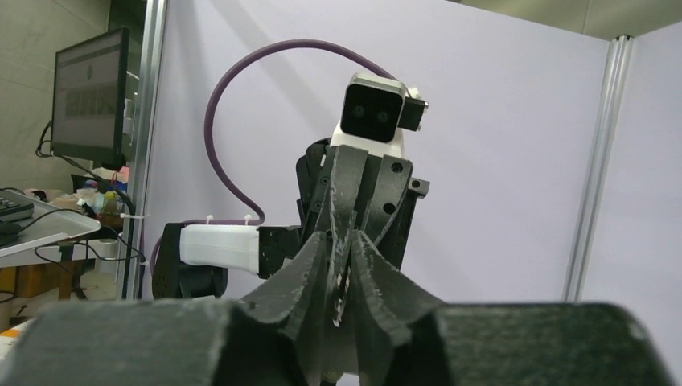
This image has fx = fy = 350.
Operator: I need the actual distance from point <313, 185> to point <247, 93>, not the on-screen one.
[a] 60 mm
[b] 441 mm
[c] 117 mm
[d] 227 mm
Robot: b
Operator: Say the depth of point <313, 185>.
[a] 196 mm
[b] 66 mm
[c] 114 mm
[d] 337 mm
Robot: d
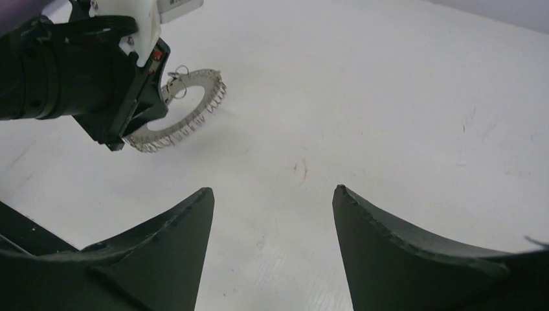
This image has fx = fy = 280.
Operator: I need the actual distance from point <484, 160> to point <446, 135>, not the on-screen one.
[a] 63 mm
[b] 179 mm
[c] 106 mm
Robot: a
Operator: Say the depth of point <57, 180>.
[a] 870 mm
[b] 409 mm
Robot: b
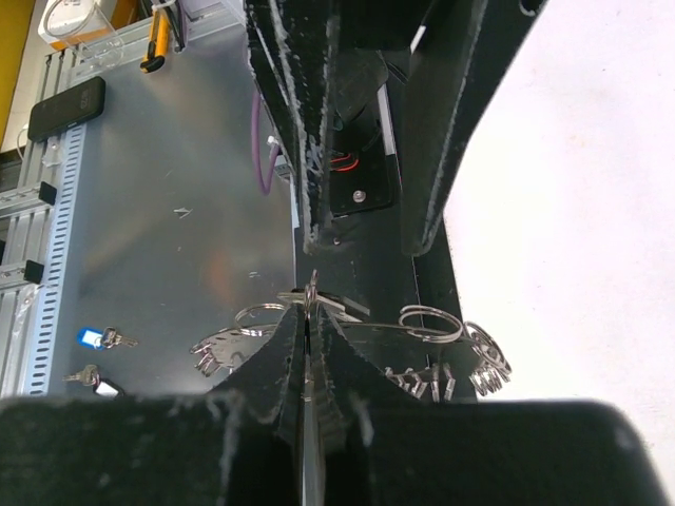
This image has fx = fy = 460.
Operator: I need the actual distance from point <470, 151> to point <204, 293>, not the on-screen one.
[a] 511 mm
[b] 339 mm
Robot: b
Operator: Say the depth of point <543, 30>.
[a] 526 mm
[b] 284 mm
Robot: a
